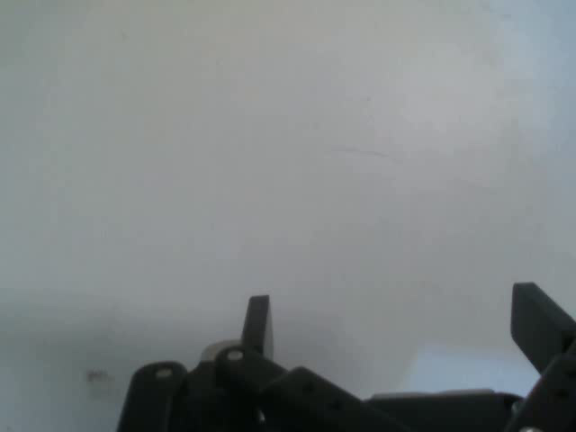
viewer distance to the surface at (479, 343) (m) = 0.329
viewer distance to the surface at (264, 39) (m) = 0.319
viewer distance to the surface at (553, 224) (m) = 0.329
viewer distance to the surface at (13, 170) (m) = 0.314
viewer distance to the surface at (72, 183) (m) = 0.316
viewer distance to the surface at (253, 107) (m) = 0.320
